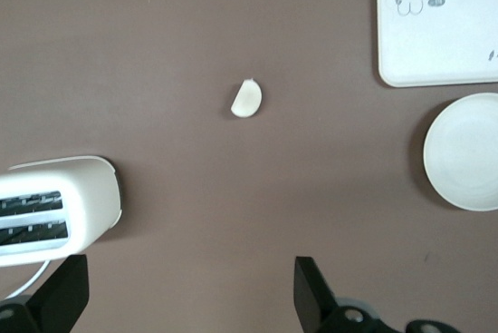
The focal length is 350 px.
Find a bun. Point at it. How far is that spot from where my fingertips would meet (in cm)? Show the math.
Where the fingertips would meet: at (190, 277), depth ≈ 16.4 cm
Bun: at (247, 99), depth ≈ 58.7 cm
Ahead = object depth − fingertip depth = 58.7 − 16.4 = 42.3 cm
Right of the fingertips ≈ 6.8 cm
Down from the fingertips ≈ -13.8 cm
Total distance = √(ahead² + right² + down²) = √(42.3² + 6.8² + (-13.8)²) = 45.0 cm
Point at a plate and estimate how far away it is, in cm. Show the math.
Pixel: (466, 151)
Opposite edges: (461, 98), (461, 208)
Size in the image = 208 − 98 = 110 px
Actual size ≈ 18.9 cm
Distance from the camera = focal length × actual size ÷ size in the image = 350 × 18.9 ÷ 110 = 60.1 cm
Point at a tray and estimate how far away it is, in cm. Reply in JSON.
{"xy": [441, 19], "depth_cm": 58.4}
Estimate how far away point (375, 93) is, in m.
0.609
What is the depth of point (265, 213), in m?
0.634
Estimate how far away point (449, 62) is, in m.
0.590
